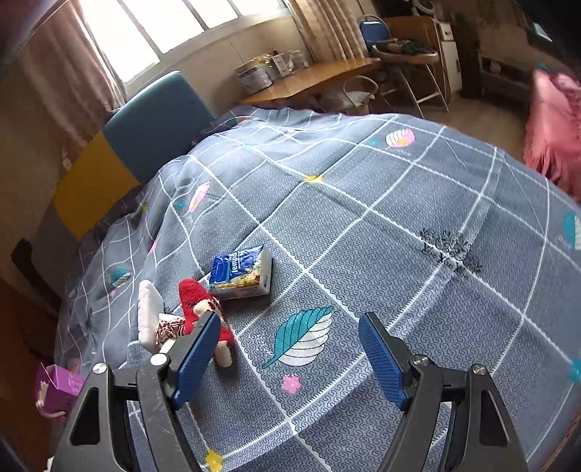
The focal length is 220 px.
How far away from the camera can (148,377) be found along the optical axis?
59mm

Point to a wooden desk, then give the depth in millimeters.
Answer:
(308,76), 720 millimeters

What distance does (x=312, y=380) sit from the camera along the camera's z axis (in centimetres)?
17.3

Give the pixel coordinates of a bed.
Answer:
(363, 203)

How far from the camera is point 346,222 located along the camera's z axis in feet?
0.826

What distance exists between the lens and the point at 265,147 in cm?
42.7

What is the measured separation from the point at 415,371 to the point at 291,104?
2.529ft

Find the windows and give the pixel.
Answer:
(163, 25)

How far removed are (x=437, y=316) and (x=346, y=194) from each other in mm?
184

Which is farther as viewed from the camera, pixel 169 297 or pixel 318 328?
pixel 169 297

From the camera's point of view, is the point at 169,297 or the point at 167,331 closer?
the point at 167,331

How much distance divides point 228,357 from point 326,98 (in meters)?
0.884

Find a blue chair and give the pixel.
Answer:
(373, 31)

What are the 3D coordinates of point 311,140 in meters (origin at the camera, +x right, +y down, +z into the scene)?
(0.049, -0.250, 0.446)

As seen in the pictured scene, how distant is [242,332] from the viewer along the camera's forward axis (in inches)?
9.06

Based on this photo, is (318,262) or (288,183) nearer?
(318,262)

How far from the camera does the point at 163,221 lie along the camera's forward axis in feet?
1.335

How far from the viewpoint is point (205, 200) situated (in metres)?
0.368

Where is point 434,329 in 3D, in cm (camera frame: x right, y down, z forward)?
(12.3, 6.4, 15.2)

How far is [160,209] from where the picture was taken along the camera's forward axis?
438 millimetres

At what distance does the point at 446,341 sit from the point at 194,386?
0.604ft
